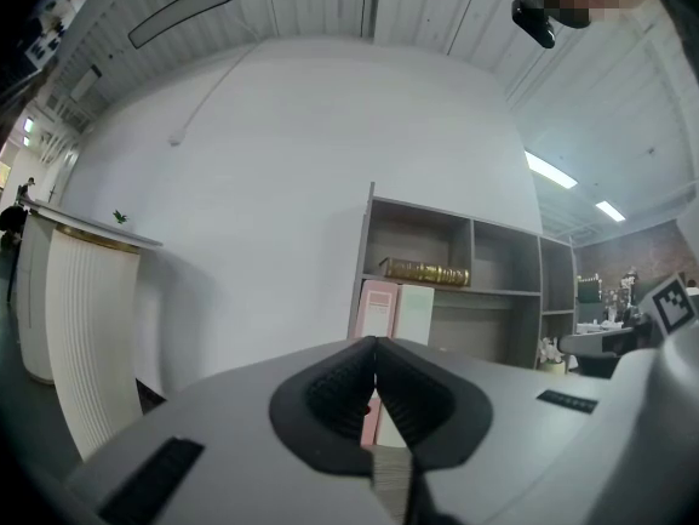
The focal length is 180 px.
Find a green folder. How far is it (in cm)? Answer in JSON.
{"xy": [417, 314], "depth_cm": 30.6}
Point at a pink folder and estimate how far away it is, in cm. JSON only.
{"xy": [378, 312], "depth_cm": 30.6}
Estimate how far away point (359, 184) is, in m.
0.649
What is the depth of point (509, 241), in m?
0.618
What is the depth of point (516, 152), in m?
0.816
